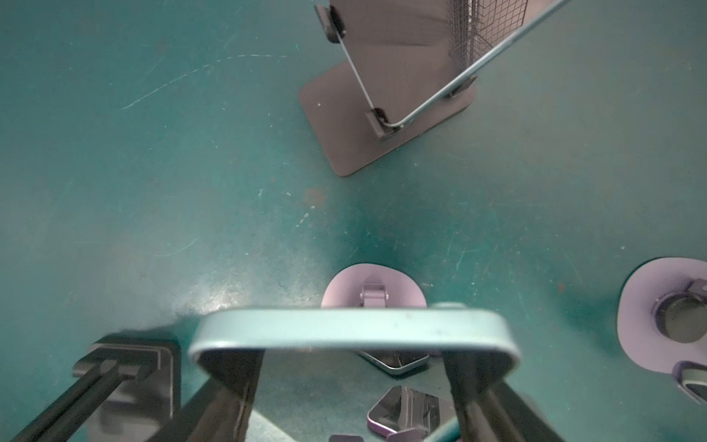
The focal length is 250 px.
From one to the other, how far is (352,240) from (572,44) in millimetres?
214

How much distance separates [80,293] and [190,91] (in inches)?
7.06

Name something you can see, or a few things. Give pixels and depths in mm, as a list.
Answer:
- phone (352,330): 46 mm

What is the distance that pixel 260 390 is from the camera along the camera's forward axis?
75mm

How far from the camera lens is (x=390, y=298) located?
193 mm

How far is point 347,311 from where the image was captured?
0.159 feet

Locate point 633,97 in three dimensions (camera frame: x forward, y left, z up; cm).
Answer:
(18.4, -21.2, 8.0)

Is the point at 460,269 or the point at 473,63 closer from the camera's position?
the point at 473,63

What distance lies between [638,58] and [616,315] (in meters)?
0.180

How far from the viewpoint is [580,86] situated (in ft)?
0.606

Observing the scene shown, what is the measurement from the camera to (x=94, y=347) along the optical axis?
0.640ft

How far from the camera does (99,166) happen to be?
19.9 cm

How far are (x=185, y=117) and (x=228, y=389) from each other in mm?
197

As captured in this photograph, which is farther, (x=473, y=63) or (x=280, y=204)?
(x=280, y=204)

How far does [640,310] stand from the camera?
18.6 cm

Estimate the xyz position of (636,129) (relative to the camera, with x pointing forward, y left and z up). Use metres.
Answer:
(0.184, -0.215, 0.058)

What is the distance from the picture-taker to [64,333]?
204mm
